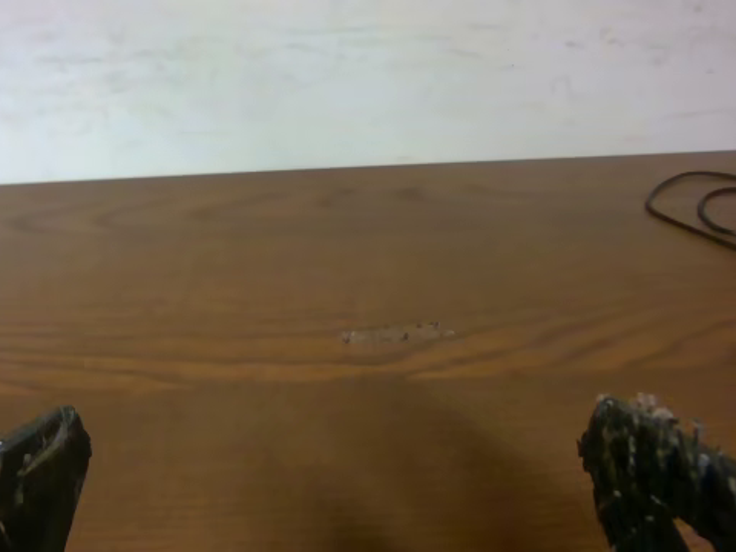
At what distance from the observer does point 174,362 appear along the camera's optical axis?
0.337 m

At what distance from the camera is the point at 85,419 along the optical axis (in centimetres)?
29.4

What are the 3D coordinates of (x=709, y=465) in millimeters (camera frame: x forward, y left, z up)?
(72, -47, -26)

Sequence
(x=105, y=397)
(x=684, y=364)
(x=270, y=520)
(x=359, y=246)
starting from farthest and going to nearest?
(x=359, y=246) → (x=684, y=364) → (x=105, y=397) → (x=270, y=520)

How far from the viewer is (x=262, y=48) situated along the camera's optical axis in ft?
1.715

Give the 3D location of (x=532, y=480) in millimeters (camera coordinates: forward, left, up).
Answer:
(271, -87, -108)

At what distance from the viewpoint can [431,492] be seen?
0.865 ft

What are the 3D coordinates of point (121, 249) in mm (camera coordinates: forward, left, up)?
(454, 234, 26)

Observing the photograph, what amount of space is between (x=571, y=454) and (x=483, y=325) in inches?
4.37

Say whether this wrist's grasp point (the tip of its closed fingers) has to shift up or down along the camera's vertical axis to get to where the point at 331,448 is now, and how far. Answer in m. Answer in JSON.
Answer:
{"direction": "down", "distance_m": 0.064}

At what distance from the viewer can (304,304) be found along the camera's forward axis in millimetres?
390

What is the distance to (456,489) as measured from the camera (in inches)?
10.47

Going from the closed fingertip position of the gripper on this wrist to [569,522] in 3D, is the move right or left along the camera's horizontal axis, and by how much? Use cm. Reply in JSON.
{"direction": "right", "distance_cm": 10.7}

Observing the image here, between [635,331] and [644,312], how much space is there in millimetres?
27

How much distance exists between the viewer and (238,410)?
30.4 centimetres

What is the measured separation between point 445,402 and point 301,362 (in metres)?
0.099

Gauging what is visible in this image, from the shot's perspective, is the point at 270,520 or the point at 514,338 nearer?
the point at 270,520

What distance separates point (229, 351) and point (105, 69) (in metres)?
0.379

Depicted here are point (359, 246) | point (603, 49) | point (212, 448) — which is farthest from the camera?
point (603, 49)

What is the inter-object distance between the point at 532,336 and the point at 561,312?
0.132 ft

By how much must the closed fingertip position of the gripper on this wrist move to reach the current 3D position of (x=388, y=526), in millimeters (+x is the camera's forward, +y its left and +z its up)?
(154, -18, -90)

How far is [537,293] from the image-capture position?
0.404 metres

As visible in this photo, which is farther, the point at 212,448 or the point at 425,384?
the point at 425,384

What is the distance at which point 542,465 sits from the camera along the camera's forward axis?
27.9cm

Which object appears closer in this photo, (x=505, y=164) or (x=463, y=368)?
(x=463, y=368)

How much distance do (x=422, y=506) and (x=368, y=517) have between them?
28 millimetres

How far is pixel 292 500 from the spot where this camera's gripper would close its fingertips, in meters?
0.186
